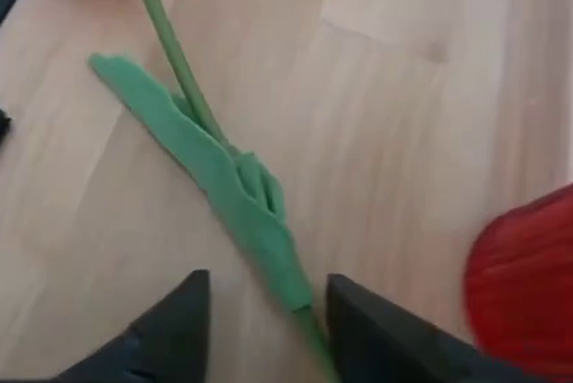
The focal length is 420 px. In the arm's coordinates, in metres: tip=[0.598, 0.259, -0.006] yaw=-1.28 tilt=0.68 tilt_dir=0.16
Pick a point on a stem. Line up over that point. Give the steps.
Stem: at (301, 312)
Spot straight below the gripper: (269, 288)
Error right in the image ≈ 0.004 m
Error up in the image ≈ -0.007 m
Image right, in the arm's axes = (cos(yaw), sin(yaw)) = (cos(-1.28), sin(-1.28)) = (0.287, -0.958)
Image up, in the arm's axes = (-sin(yaw), cos(yaw)) = (0.958, 0.287)
Move = error right × image right + error up × image up = 0.004 × (0.287, -0.958) + (-0.007) × (0.958, 0.287) = (-0.006, -0.006) m
Goal = tip + move = (0.598, 0.259) + (-0.006, -0.006) = (0.592, 0.253) m
Length of the move = √((-0.006)² + (-0.006)²) = 0.008 m
Lined up before the move (within 0.02 m)? 0.008 < 0.02, so yes
